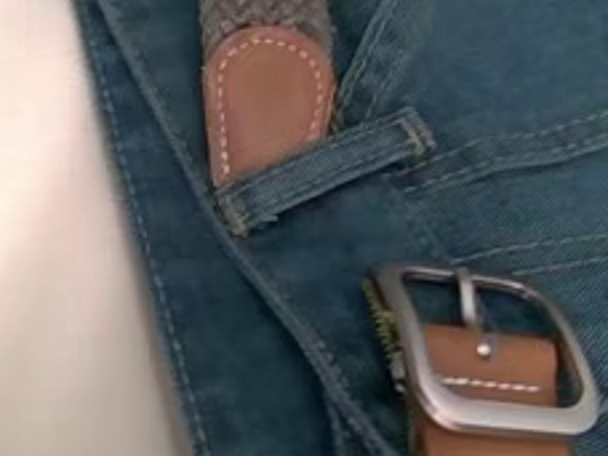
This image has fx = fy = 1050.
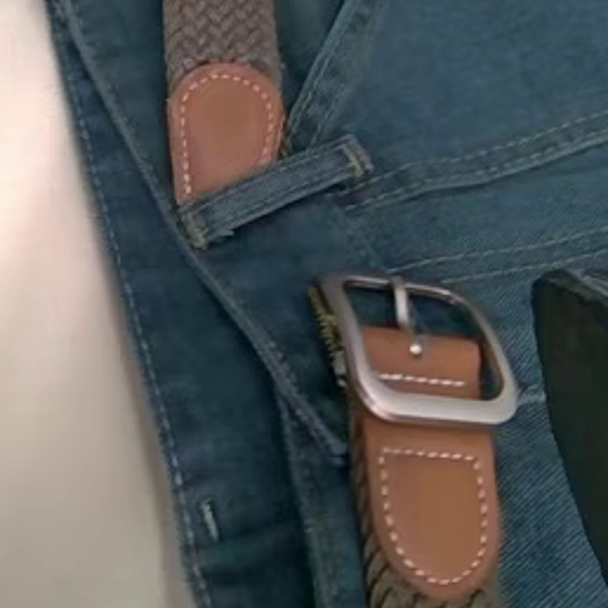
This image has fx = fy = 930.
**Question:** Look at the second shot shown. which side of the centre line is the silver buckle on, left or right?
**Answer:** right

